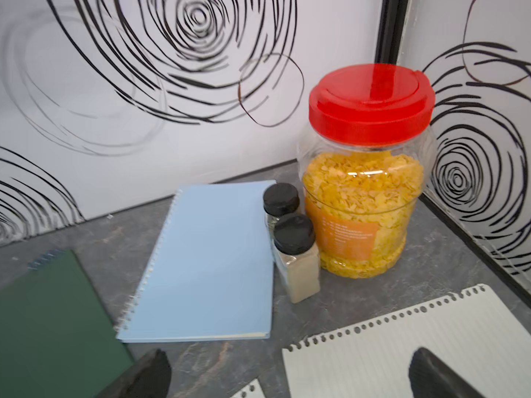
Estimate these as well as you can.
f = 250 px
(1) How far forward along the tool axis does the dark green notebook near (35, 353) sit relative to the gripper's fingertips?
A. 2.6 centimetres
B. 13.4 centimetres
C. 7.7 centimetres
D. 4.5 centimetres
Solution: B
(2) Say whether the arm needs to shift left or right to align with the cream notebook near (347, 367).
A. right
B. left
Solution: A
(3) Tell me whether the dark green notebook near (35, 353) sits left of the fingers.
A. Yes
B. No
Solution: A
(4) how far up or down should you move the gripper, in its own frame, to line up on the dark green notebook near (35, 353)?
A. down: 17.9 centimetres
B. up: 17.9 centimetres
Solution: A
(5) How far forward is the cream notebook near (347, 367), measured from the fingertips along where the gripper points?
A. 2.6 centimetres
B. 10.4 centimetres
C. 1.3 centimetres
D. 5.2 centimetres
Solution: B
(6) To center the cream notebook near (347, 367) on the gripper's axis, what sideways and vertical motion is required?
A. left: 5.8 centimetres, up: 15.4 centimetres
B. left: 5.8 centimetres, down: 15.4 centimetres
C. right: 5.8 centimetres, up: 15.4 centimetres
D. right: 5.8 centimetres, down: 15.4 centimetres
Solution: D
